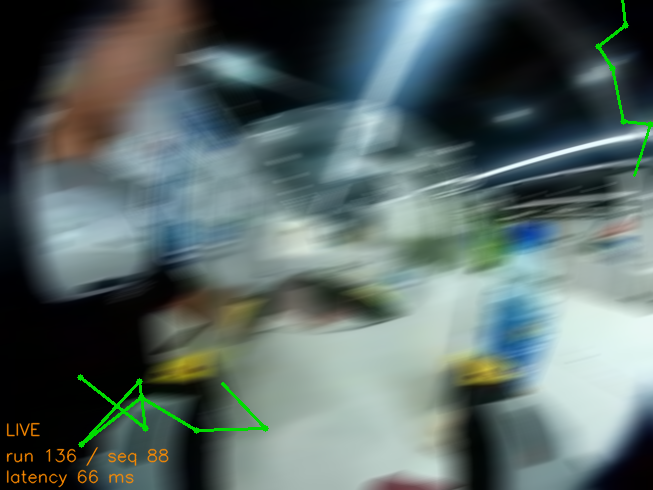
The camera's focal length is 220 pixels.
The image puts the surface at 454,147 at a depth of 10 feet.
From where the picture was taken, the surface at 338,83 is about 7 feet away.
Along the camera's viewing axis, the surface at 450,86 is 6 feet out.
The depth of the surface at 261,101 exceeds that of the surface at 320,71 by 2 feet.
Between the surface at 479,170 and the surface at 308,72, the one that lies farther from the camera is the surface at 479,170.
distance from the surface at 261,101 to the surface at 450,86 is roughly 8 feet
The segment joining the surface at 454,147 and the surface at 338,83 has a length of 8 feet.
